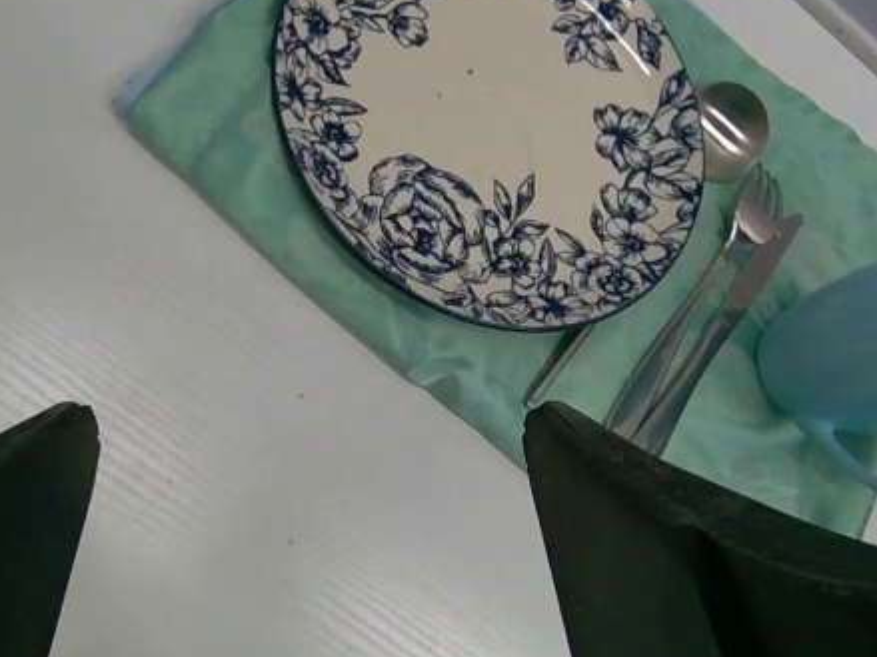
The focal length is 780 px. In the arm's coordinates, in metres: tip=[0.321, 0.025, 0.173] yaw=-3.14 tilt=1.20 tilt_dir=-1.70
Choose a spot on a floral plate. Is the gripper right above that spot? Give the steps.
Floral plate: pixel (488, 112)
Where the gripper would land: (197, 494)
Gap right in the picture ≈ 0.123 m
Gap up in the picture ≈ 0.176 m
Picture right, in the arm's axes = (cos(yaw), sin(yaw)) = (cos(-3.14), sin(-3.14)) = (-1.000, -0.002)
Picture up, in the arm's axes = (-sin(yaw), cos(yaw)) = (0.002, -1.000)
Move = gap right × picture right + gap up × picture up = 0.123 × (-1.000, -0.002) + 0.176 × (0.002, -1.000) = (-0.123, -0.176) m
Goal = tip + move = (0.321, 0.025) + (-0.123, -0.176) = (0.198, -0.151) m
Length of the move = √((-0.123)² + (-0.176)²) = 0.215 m
Lined up (within 0.02 m)? 0.215 ≥ 0.02, so no
